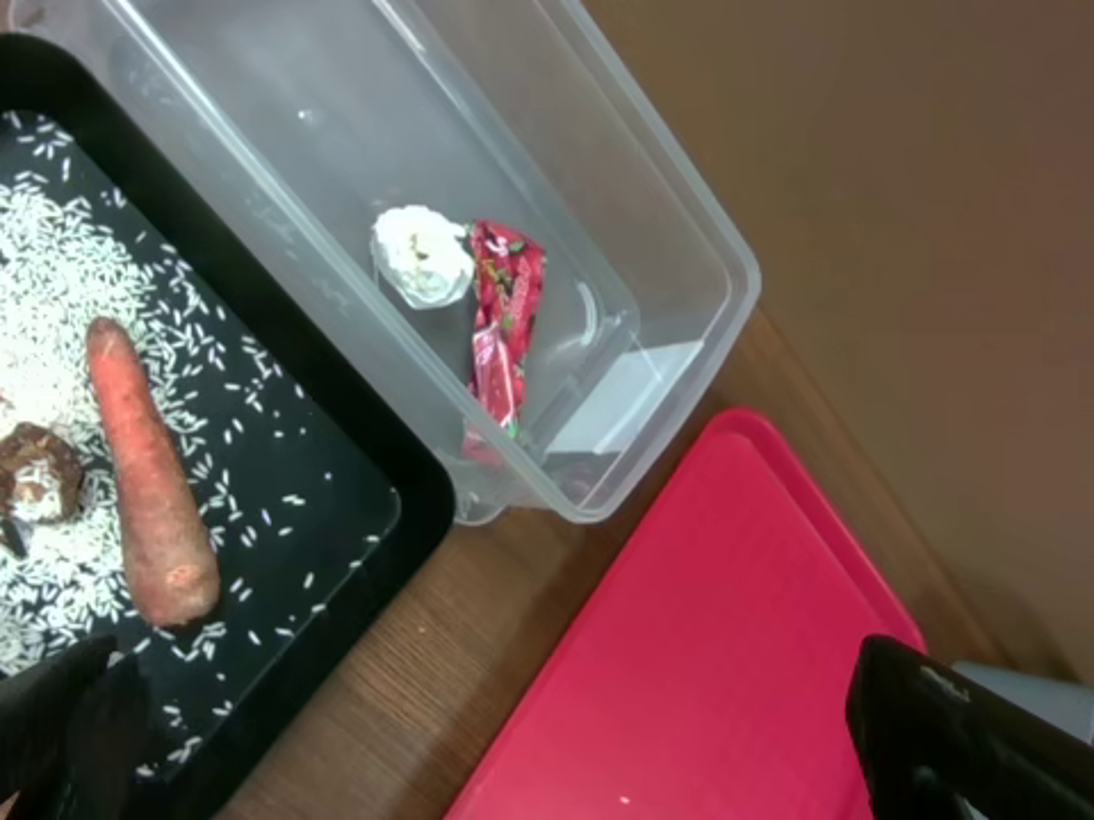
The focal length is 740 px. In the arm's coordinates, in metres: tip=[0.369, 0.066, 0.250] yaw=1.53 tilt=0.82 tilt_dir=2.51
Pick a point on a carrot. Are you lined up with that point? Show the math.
Carrot: at (172, 577)
Going straight down, the gripper lands at: (191, 593)
Error right in the image ≈ -0.007 m
Error up in the image ≈ 0.006 m
Image right, in the arm's axes = (cos(yaw), sin(yaw)) = (cos(1.53), sin(1.53)) = (0.041, 0.999)
Image up, in the arm's axes = (-sin(yaw), cos(yaw)) = (-0.999, 0.041)
Move = error right × image right + error up × image up = -0.007 × (0.041, 0.999) + 0.006 × (-0.999, 0.041) = (-0.006, -0.007) m
Goal = tip + move = (0.369, 0.066) + (-0.006, -0.007) = (0.363, 0.059) m
Length of the move = √((-0.006)² + (-0.007)²) = 0.009 m
Lined up (within 0.02 m)? 0.009 < 0.02, so yes
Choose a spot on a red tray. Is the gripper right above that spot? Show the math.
Red tray: at (680, 716)
Going straight down, the gripper lands at: (191, 593)
Error right in the image ≈ 0.289 m
Error up in the image ≈ -0.077 m
Image right, in the arm's axes = (cos(yaw), sin(yaw)) = (cos(1.53), sin(1.53)) = (0.041, 0.999)
Image up, in the arm's axes = (-sin(yaw), cos(yaw)) = (-0.999, 0.041)
Move = error right × image right + error up × image up = 0.289 × (0.041, 0.999) + (-0.077) × (-0.999, 0.041) = (0.089, 0.286) m
Goal = tip + move = (0.369, 0.066) + (0.089, 0.286) = (0.458, 0.352) m
Length of the move = √(0.089² + 0.286²) = 0.300 m
Lined up (within 0.02 m)? 0.300 ≥ 0.02, so no
